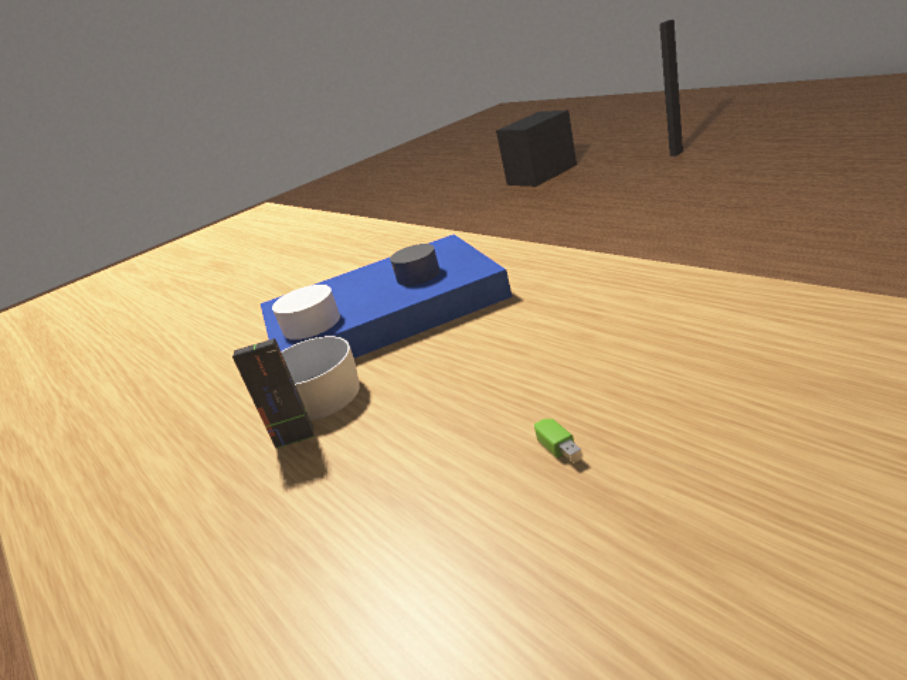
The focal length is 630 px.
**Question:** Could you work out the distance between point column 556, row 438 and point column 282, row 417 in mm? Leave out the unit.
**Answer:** 194

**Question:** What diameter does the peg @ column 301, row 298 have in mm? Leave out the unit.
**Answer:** 53

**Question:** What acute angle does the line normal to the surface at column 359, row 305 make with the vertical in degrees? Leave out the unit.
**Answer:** 0

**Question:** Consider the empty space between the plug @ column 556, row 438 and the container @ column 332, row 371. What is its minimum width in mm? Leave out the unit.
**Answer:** 157

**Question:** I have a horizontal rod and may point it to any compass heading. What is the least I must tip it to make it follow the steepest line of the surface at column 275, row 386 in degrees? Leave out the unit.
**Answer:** 90

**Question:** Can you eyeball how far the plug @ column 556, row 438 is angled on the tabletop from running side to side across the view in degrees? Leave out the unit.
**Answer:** 65

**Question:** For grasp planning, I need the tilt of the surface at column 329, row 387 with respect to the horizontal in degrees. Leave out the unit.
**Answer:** 88

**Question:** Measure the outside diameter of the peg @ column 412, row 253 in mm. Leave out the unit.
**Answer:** 43

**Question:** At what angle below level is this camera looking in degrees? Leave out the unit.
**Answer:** 28

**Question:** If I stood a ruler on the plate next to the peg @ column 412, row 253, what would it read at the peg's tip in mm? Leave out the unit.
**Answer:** 24

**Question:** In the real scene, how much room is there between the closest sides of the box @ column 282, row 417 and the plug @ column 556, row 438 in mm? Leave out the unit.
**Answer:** 164

